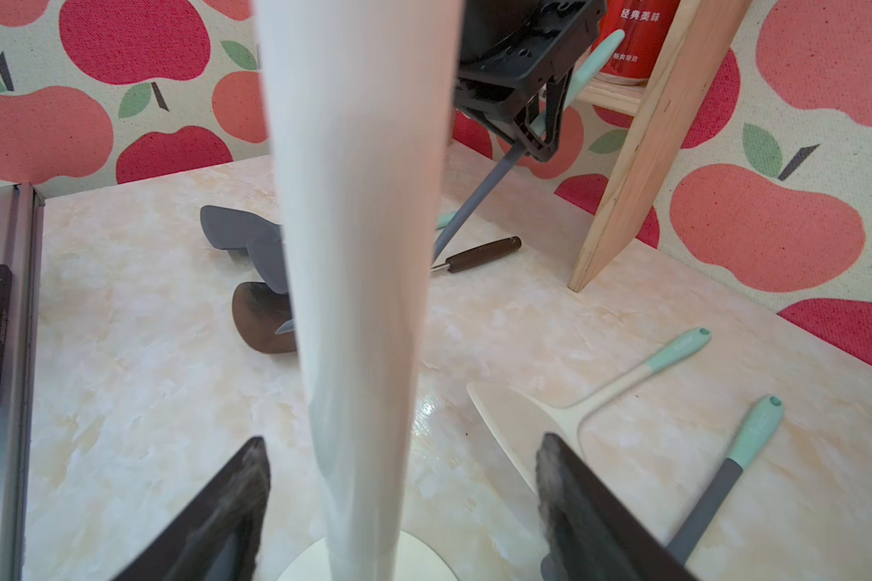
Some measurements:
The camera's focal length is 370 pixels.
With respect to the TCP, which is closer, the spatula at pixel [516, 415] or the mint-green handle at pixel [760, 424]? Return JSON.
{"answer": "spatula"}
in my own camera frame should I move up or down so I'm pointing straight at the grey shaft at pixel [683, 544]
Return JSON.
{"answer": "down"}
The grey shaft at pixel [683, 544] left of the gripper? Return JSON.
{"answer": false}
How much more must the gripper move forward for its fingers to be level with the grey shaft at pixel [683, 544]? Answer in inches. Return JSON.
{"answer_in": 3.3}
